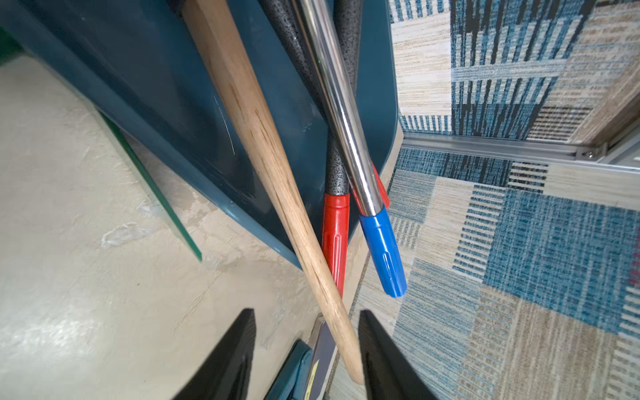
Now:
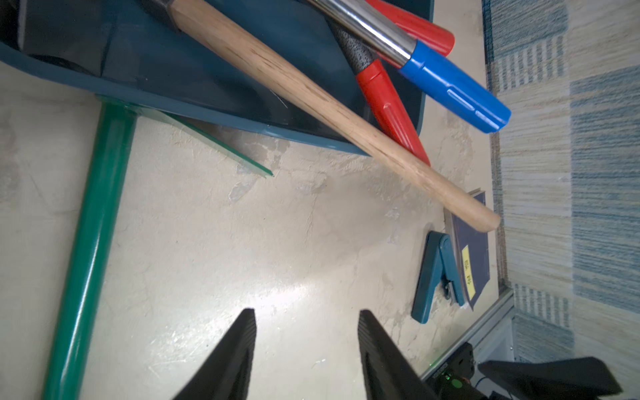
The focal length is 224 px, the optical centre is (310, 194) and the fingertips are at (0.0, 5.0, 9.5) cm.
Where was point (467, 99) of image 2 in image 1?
[391, 268]
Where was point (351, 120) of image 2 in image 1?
[309, 236]
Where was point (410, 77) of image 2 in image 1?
[365, 227]
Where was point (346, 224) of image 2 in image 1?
[232, 316]
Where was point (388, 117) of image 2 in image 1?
[333, 245]
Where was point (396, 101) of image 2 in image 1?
[345, 236]
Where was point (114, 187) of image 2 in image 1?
out of view
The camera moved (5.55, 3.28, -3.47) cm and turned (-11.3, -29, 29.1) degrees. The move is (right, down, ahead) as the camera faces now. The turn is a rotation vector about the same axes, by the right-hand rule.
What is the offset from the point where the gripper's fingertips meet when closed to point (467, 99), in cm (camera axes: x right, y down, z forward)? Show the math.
Match in image 1: (391, 268)
Lens distortion: small
Without the rotation = (391, 268) rotated by (11.3, 29, -29.1) degrees = (586, 140)
Parallax in x = 586 − 467 = 119 px
Pixels from centre = 586 − 310 = 276 px
Depth = (focal length × move right − pixels from centre × move ahead) ÷ parallax = (224 × 5.55 − 276 × (-3.47)) ÷ 119 = (1243.2 − (-957.72)) ÷ 119 = 2200.92 ÷ 119 = 18.5 cm
Right of the camera ≈ 13.1 cm
Down from the camera ≈ -7.4 cm
From the fingertips = (right, down, depth) − fingertips = (13.1, -7.4, 18.5) − (0.0, 5.0, 9.5) = (13.1, -12.4, 9.0) cm
Would closing now pinch that exact spot? no
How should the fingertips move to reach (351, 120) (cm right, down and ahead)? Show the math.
Match in image 1: (309, 236)
Lens distortion: small
Without the rotation = (309, 236) rotated by (11.3, 29, -29.1) degrees = (440, 158)
Parallax in x = 440 − 351 = 89 px
Pixels from centre = 440 − 310 = 130 px
Depth = (focal length × move right − pixels from centre × move ahead) ÷ parallax = (224 × 5.55 − 130 × (-3.47)) ÷ 89 = (1243.2 − (-451.1)) ÷ 89 = 1694.3 ÷ 89 = 19.0 cm
Right of the camera ≈ 3.5 cm
Down from the camera ≈ -5.9 cm
From the fingertips = (right, down, depth) − fingertips = (3.5, -5.9, 19.0) − (0.0, 5.0, 9.5) = (3.5, -10.9, 9.5) cm
Would closing now pinch that exact spot? no
